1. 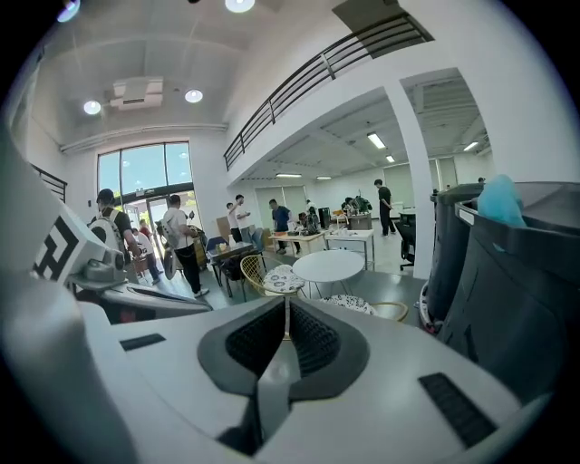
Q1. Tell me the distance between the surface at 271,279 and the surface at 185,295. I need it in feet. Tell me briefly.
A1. Around 6.2 feet, point to point.

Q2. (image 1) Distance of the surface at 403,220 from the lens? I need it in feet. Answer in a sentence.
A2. It's roughly 5.3 feet from the lens.

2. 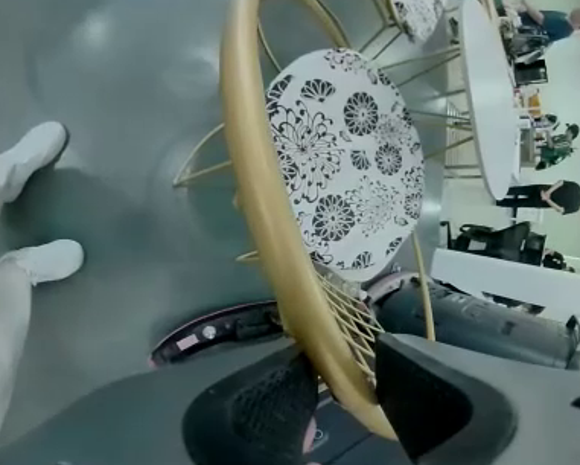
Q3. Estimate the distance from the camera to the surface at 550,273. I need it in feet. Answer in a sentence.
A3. It's roughly 2.7 feet from the lens.

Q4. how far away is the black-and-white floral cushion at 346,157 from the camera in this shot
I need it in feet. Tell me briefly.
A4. 1.2 feet, roughly.

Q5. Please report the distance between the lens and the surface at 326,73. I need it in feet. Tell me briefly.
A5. Roughly 1.0 feet.

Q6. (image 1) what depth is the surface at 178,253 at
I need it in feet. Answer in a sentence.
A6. It's roughly 6.2 feet from the lens.

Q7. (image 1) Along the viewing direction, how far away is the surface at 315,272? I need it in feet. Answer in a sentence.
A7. It's roughly 2.8 feet from the lens.

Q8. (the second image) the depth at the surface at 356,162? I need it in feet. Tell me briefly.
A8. 1.3 feet or so.

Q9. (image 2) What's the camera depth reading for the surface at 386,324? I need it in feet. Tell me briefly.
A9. 3.3 feet, roughly.

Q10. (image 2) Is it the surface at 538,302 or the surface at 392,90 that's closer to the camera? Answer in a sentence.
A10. The surface at 392,90 is closest.

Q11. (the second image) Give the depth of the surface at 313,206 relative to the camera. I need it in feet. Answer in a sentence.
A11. I'd estimate 1.1 feet.

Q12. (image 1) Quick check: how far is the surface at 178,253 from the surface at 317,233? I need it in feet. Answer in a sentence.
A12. It's about 9.1 feet.

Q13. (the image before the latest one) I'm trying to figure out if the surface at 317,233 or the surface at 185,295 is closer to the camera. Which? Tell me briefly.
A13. Closer: the surface at 185,295

